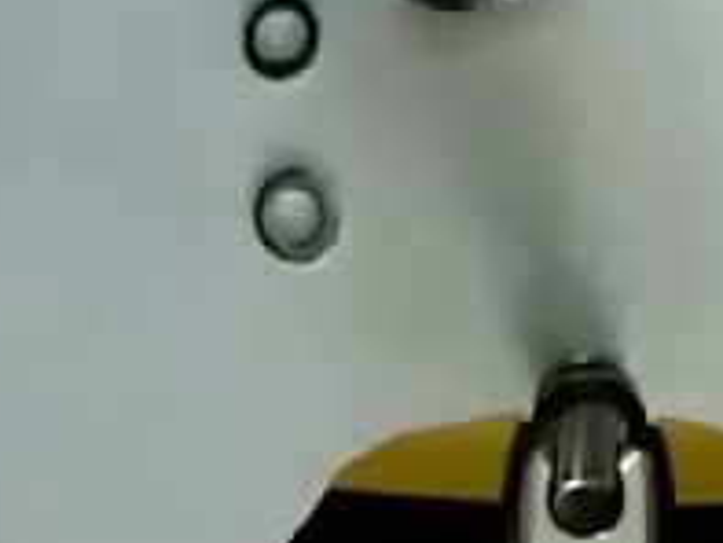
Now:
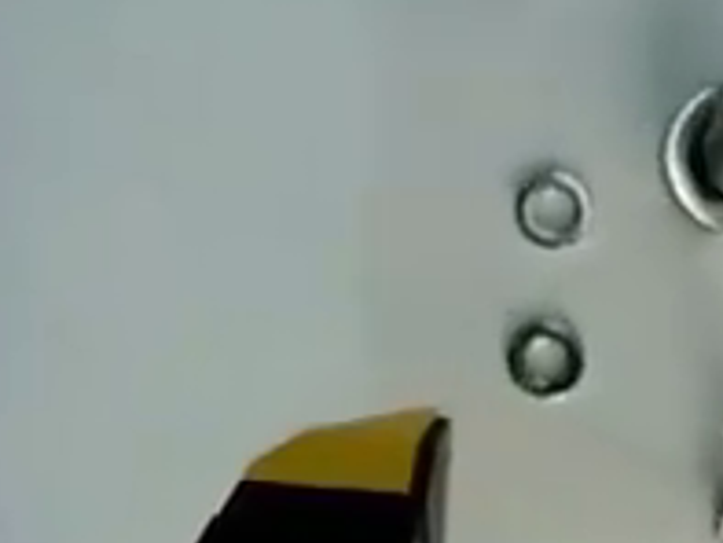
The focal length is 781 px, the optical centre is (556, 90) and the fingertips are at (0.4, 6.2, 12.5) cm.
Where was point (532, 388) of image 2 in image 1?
[283, 253]
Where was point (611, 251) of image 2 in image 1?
[350, 67]
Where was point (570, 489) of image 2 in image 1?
[349, 374]
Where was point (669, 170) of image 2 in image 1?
out of view
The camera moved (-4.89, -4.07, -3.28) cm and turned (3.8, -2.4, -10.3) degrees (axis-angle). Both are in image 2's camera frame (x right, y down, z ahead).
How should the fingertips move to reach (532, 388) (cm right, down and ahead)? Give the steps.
In image 1: (283, 253)
Lens distortion: noticeable, but triangulation still works here
Corrected for the turn = (283, 253) rotated by (-3.8, 2.4, 10.3) degrees = (286, 256)
Shift in x = 286 - 532 = -246 px
Pixels from centre = 286 - 556 = -270 px
Depth = (focal length * move right - pixels from centre * move ahead) / shift = (781 * (-4.89) - (-270) * (-3.28)) / (-246) = (-3819.09 - 885.6) / (-246) = -4704.69 / (-246) = 19.1 cm
Right of the camera: about -0.6 cm
Down from the camera: about 7.7 cm
From the fingertips = (right, down, depth) - fingertips = (-0.6, 7.7, 19.1) - (0.4, 6.2, 12.5) = (-1.0, 1.5, 6.6) cm
Would the fingertips close on that exact spot? no
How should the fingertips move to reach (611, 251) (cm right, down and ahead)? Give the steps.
In image 1: (350, 67)
Lens distortion: small
Corrected for the turn = (350, 67) rotated by (-3.8, 2.4, 10.3) degrees = (387, 85)
Shift in x = 387 - 611 = -224 px
Pixels from centre = 387 - 556 = -169 px
Depth = (focal length * move right - pixels from centre * move ahead) / shift = (781 * (-4.89) - (-169) * (-3.28)) / (-224) = (-3819.09 - 554.32) / (-224) = -4373.41 / (-224) = 19.5 cm
Right of the camera = (x - centre x) * depth / focal length = (611 - 556) * 19.5 / 781 = 1.4 cm
Down from the camera = (y - centre y) * depth / focal length = (251 - 90) * 19.5 / 781 = 4.0 cm
From the fingertips = (right, down, depth) - fingertips = (1.4, 4.0, 19.5) - (0.4, 6.2, 12.5) = (1.0, -2.2, 7.0) cm
Would the fingertips close on that exact spot? no
